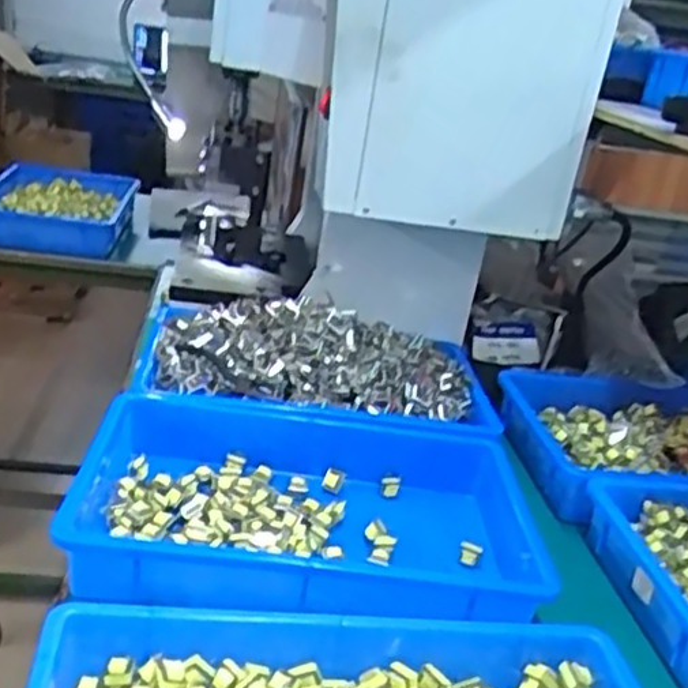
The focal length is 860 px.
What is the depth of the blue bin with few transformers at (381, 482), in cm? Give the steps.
Endpoints: (51, 520), (546, 547)
Physical span: about 41.8 cm
Span in pixels = sqrt((546 - 51)^2 + (547 - 520)^2) = 496 px
Distance = focal length * physical span / span in pixels = 860 * 41.8 / 496 = 72.5 cm
